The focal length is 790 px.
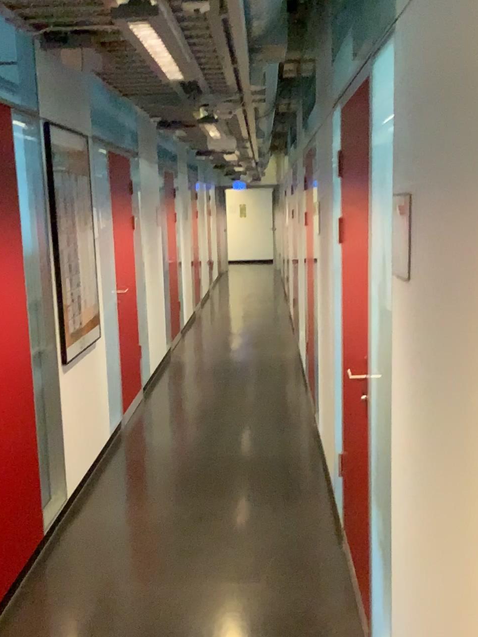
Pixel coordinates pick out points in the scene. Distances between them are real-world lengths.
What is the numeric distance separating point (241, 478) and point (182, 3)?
3082 mm

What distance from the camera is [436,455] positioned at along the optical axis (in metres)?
1.67

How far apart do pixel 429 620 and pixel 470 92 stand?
1.13 metres

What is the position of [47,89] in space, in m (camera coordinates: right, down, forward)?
(-1.02, -1.22, 4.29)

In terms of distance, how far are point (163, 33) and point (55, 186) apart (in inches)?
65.0

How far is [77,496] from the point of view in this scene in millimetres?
4603

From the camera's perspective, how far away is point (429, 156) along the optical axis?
1.66 meters

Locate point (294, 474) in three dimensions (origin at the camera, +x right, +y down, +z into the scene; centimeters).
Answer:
(35, 97, 490)

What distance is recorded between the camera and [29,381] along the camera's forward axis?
3.68 meters

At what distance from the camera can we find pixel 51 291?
4.30m

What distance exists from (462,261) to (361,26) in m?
2.35

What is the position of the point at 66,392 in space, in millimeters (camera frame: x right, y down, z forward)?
(-978, 419, 4513)

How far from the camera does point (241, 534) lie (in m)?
4.04

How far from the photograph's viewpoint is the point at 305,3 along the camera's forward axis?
4.13m

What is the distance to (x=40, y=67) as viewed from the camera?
13.9ft

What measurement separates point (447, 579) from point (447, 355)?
455 millimetres

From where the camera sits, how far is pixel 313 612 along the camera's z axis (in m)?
3.26
